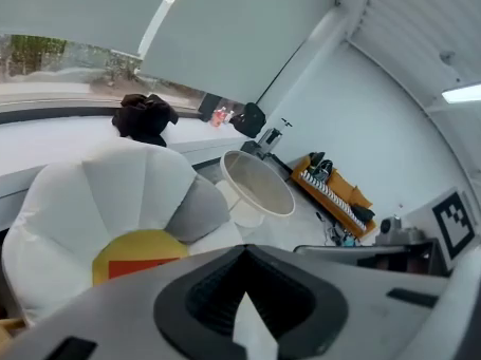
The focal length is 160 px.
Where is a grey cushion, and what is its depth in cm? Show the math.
Location: (201, 212)
Edges: (186, 242), (217, 189)
Span in pixels = √((217 - 186)² + (242 - 189)²) = 61 px
Real span ≈ 28.4 cm
Distance = focal length · real span / span in pixels = 160 · 28.4 / 61 = 74.5 cm
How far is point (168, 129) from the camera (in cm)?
96.1
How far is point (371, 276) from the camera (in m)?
0.052
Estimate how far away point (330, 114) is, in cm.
250.6
